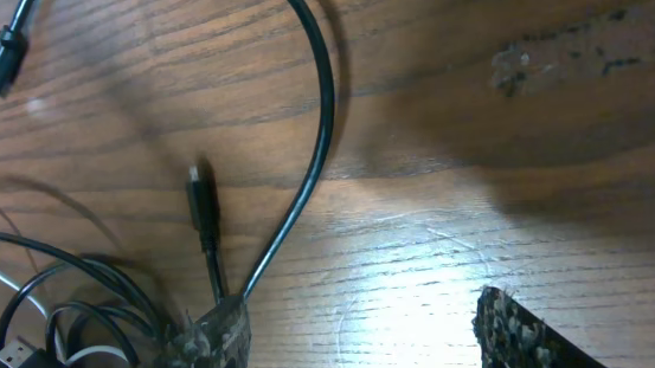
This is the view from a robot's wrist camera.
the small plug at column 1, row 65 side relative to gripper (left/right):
left
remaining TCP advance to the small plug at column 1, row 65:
0.12 metres
